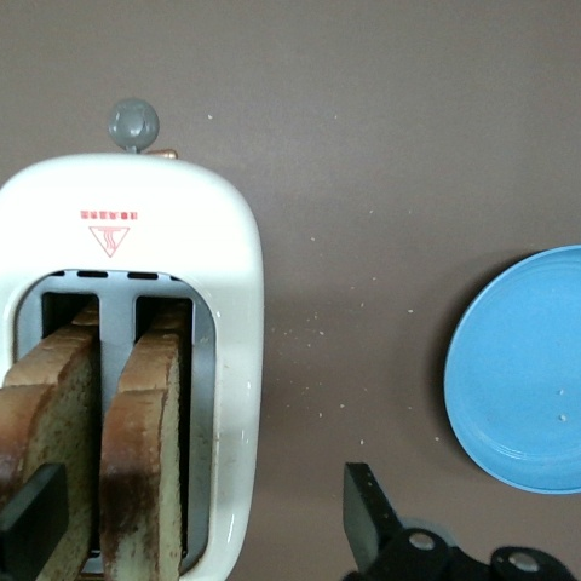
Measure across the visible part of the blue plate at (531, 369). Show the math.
Actual size ≈ 19.0 cm
Edge pixels: (532, 257), (532, 490)
Size in pixels = 490 - 257 = 233 px
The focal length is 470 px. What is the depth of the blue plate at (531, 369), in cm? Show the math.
Distance = focal length * actual size / size in pixels = 470 * 19.0 / 233 = 38.3 cm
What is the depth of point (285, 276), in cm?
36.7
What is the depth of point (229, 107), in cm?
34.8
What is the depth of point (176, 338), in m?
0.215
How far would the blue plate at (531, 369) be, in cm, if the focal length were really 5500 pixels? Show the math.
Distance = focal length * actual size / size in pixels = 5500 * 19.0 / 233 = 448.5 cm
